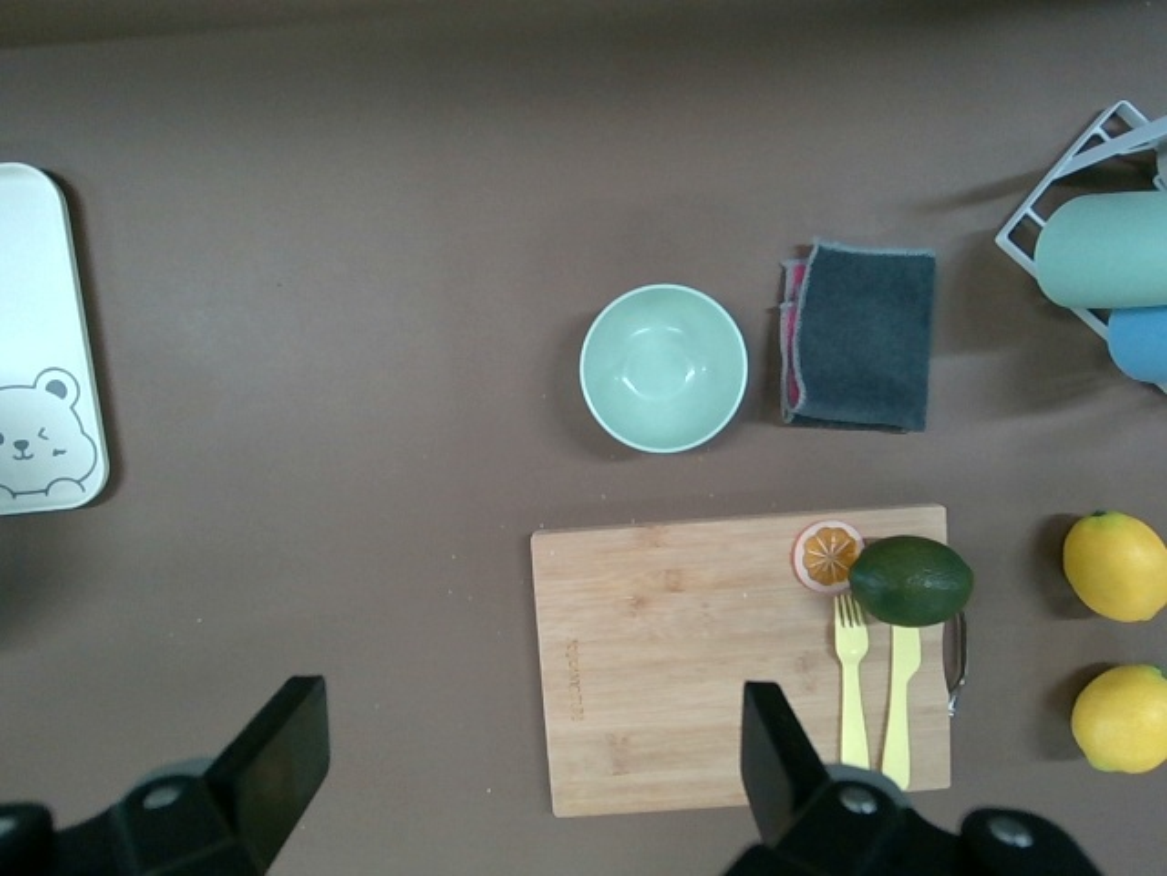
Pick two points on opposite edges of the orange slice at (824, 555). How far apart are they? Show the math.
True span: about 5.7 cm
Edges: (811, 589), (838, 521)
Apparent span = sqrt((838 - 811)^2 + (589 - 521)^2) = 73 px
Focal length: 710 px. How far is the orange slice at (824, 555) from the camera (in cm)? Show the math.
Depth = focal length * true span / apparent span = 710 * 5.7 / 73 = 55.4 cm
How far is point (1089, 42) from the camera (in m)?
0.532
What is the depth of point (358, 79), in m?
0.534
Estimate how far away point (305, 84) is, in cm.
53.5
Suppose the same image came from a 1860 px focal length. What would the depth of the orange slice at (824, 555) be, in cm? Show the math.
Depth = focal length * true span / apparent span = 1860 * 5.7 / 73 = 145.2 cm
